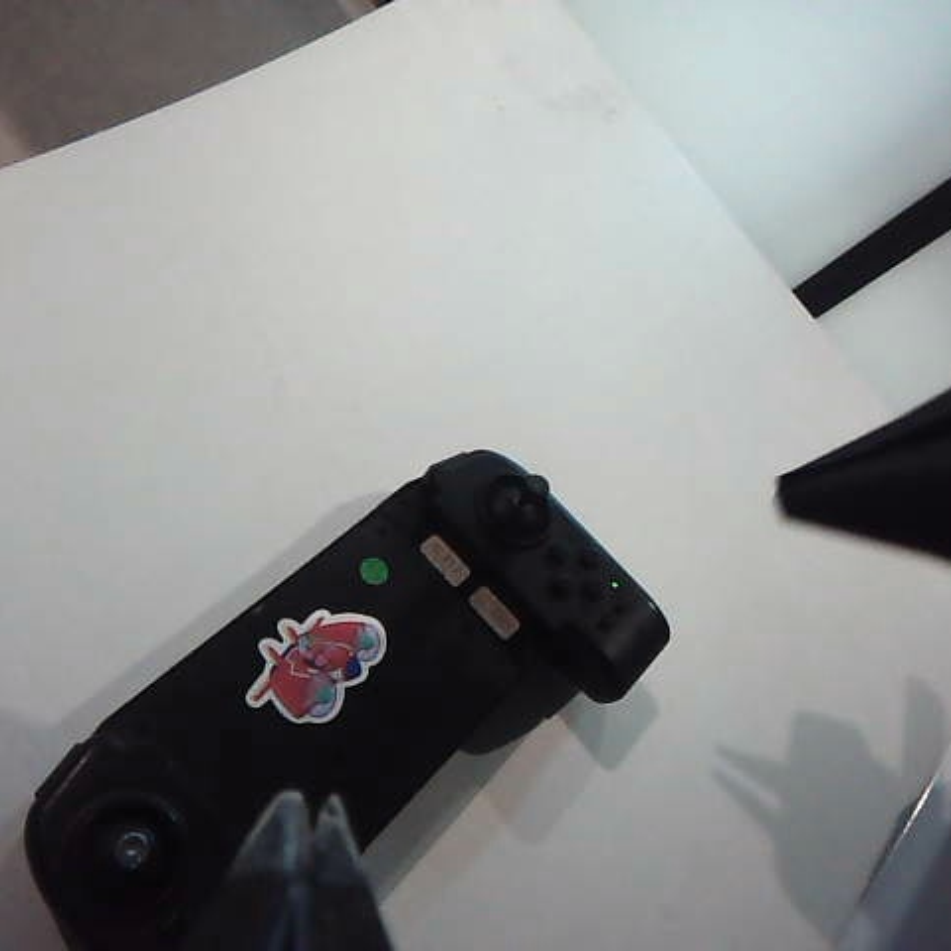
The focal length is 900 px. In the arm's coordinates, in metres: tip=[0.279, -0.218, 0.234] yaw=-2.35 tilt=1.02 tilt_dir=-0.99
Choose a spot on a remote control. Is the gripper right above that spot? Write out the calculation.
Remote control: at (347, 694)
Going straight down, the gripper lands at: (137, 900)
Gap right in the image ≈ 0.058 m
Gap up in the image ≈ 0.063 m
Image right, in the arm's axes = (cos(yaw), sin(yaw)) = (cos(-2.35), sin(-2.35)) = (-0.703, -0.711)
Image up, in the arm's axes = (-sin(yaw), cos(yaw)) = (0.711, -0.703)
Move = gap right × image right + gap up × image up = 0.058 × (-0.703, -0.711) + 0.063 × (0.711, -0.703) = (0.004, -0.086) m
New position = tip + move = (0.279, -0.218) + (0.004, -0.086) = (0.283, -0.304) m
Distance to move = √(0.004² + (-0.086)²) = 0.086 m
Lined up (within 0.02 m)? 0.086 ≥ 0.02, so no
